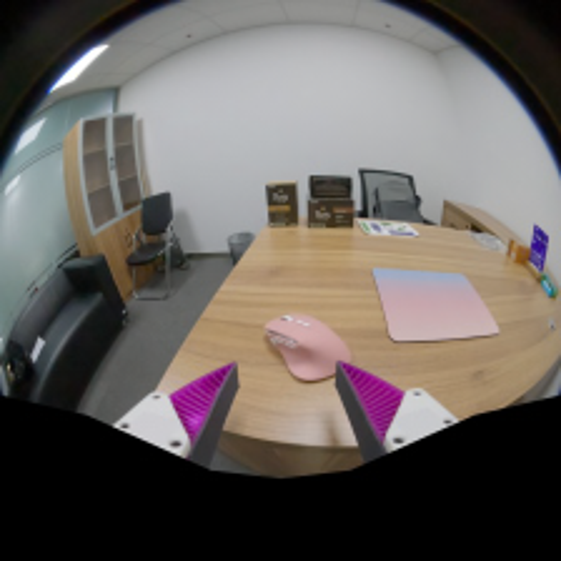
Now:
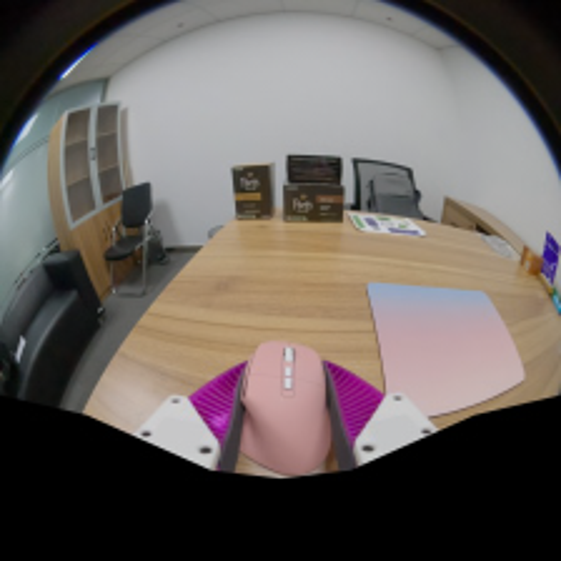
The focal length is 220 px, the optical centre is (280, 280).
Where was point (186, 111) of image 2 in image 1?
[202, 124]
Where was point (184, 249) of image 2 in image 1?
[203, 255]
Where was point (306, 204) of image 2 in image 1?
[325, 214]
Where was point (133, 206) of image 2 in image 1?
[154, 214]
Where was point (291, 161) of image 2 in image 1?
[313, 180]
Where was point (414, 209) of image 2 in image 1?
[415, 213]
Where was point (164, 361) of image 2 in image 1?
[244, 318]
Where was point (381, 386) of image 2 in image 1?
[385, 323]
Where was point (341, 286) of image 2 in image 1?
[355, 271]
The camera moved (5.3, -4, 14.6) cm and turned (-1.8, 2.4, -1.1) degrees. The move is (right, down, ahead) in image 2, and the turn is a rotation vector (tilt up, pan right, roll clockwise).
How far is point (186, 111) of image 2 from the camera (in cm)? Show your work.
Same point in image 1: (202, 124)
Lens distortion: too large to triangulate
Depth by eye: about 130.3 cm
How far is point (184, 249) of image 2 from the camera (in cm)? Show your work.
Same point in image 1: (203, 255)
Lens distortion: too large to triangulate
Depth by eye: about 203.5 cm
